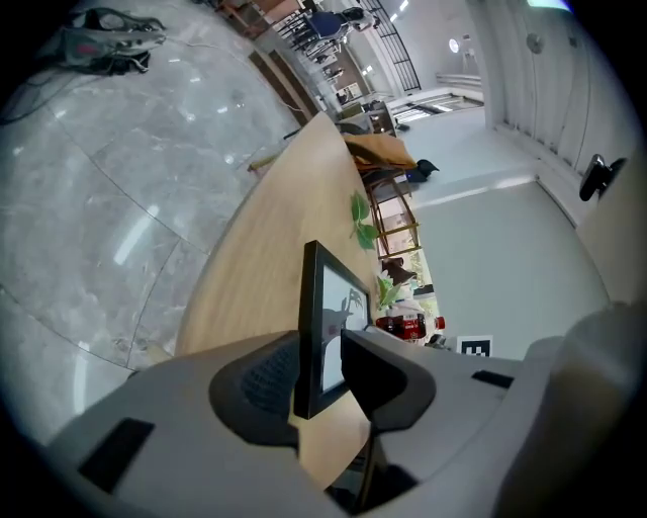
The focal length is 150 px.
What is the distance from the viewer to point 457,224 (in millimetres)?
1199

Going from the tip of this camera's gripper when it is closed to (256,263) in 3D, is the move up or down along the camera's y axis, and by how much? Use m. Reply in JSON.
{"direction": "up", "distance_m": 0.049}

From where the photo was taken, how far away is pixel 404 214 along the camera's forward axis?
1097 mm

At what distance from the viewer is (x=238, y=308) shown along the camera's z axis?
0.268 ft

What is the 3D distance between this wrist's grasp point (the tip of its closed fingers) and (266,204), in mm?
110

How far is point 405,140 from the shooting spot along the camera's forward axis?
6.675ft

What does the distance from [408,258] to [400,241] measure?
0.417m

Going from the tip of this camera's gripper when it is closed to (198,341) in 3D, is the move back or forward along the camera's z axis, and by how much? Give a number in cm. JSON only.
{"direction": "back", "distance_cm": 5.0}

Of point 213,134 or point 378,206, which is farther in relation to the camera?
point 378,206

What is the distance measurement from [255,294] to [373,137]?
125.3 centimetres

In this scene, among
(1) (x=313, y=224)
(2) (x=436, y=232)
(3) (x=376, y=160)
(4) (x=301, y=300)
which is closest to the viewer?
(4) (x=301, y=300)

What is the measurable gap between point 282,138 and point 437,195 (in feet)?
5.288

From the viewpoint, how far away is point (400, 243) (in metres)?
1.344

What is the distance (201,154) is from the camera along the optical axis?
1.530ft

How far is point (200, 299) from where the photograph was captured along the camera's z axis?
0.216 ft

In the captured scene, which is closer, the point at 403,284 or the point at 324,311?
the point at 324,311

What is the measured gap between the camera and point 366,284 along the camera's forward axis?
340mm

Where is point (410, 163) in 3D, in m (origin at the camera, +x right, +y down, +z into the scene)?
(0.545, -0.581, 0.793)

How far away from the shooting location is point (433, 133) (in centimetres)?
179.3

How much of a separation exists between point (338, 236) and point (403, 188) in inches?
60.00

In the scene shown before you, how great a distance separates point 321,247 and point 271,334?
0.307 ft

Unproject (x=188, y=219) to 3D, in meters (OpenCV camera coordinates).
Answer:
(-0.458, -0.129, 0.419)

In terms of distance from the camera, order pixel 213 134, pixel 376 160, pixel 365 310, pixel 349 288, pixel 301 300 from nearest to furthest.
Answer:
pixel 301 300 < pixel 349 288 < pixel 365 310 < pixel 213 134 < pixel 376 160

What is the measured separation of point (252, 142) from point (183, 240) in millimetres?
700

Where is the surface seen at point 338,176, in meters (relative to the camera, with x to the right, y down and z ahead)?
(0.035, -0.187, 0.333)

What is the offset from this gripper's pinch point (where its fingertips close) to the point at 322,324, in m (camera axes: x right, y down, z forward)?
(-0.008, 0.010, 0.027)

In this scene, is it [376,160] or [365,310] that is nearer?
[365,310]
